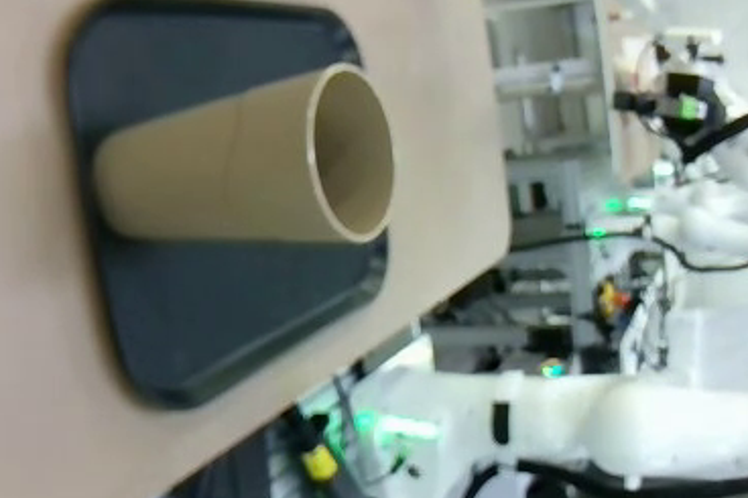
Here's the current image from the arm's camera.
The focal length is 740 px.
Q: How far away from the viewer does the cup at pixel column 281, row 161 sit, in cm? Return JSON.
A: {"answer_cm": 32.4}
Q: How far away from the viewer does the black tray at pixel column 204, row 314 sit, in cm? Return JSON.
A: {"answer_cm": 48.6}
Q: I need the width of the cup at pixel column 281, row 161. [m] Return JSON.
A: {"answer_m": 0.072}
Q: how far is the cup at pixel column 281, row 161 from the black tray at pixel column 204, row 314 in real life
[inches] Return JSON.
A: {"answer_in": 7.6}
